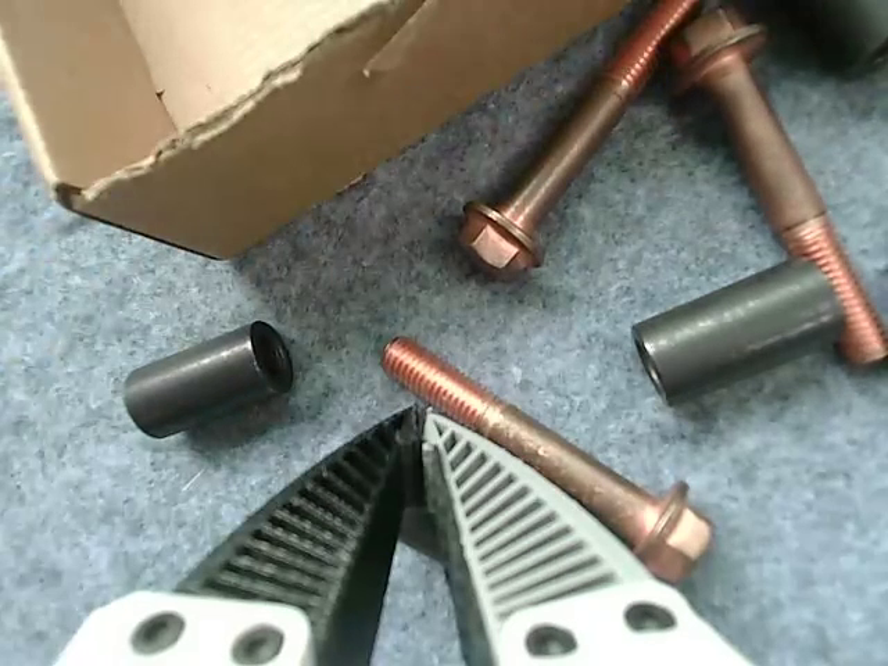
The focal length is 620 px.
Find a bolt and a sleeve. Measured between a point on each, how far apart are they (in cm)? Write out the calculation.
Bolt: at (541, 450), depth ≈ 12.7 cm
Sleeve: at (210, 379), depth ≈ 13.7 cm
Offset across the image ≈ 7.2 cm
Depth offset = 13.7 - 12.7 = 1.0 cm
Distance = √(offset across the image² + depth offset²) = √(7.2² + 1.0²) = 7.3 cm
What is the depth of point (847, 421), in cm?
12.4
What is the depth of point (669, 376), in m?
0.118
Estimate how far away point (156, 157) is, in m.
0.102
